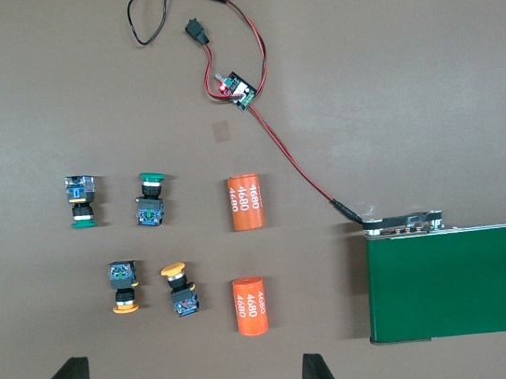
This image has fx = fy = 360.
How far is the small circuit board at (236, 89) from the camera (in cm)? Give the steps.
True size ≈ 6.4 cm
Edge pixels: (217, 74), (250, 101)
Apparent size = √((250 - 217)² + (101 - 74)²) = 43 px
Depth = focal length · true size / apparent size = 360 · 6.4 / 43 = 53.6 cm
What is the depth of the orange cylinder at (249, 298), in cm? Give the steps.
True size ≈ 8.9 cm
Edge pixels: (246, 276), (254, 336)
Apparent size = √((254 - 246)² + (336 - 276)²) = 61 px
Depth = focal length · true size / apparent size = 360 · 8.9 / 61 = 52.5 cm
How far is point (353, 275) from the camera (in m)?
0.568
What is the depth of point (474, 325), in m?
0.498
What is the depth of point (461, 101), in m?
0.532
